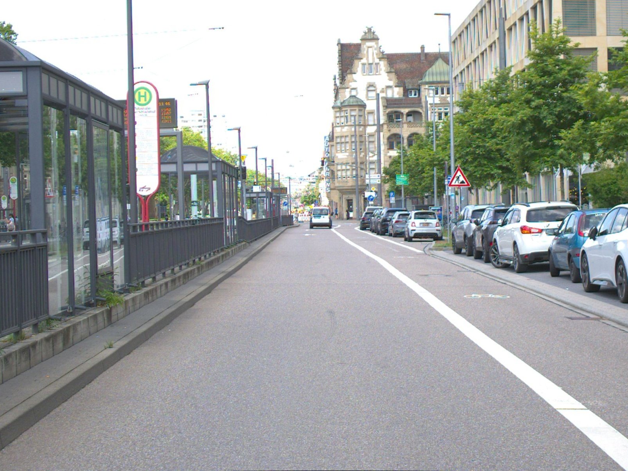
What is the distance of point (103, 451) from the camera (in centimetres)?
858

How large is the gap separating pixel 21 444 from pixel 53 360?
3.49m

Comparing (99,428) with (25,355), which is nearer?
(99,428)

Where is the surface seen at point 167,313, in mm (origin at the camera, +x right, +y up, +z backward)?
(-1982, -1046, -18203)

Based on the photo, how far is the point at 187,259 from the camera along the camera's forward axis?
24732 millimetres

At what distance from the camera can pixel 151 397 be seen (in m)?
11.0

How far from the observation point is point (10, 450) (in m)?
8.48

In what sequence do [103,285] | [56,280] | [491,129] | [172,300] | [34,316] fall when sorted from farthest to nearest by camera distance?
[491,129]
[172,300]
[103,285]
[56,280]
[34,316]

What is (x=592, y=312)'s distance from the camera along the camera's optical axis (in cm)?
2023

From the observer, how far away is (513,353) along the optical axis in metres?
14.5

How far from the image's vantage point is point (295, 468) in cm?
800

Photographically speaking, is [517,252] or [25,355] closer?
[25,355]

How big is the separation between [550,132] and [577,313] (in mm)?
30109

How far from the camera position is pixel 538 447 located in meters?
8.71

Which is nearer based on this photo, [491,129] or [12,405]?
[12,405]

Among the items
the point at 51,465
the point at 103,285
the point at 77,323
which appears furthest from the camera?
the point at 103,285

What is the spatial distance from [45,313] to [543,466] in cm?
584

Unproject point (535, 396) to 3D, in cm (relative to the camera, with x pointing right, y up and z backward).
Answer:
(183, -132, -1108)

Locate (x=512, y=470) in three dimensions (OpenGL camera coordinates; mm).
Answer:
(1172, -1383, -7951)

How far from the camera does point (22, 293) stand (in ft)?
38.3

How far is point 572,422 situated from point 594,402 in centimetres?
118

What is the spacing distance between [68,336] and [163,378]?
3.97 feet

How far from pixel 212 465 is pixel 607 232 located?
15.8 metres
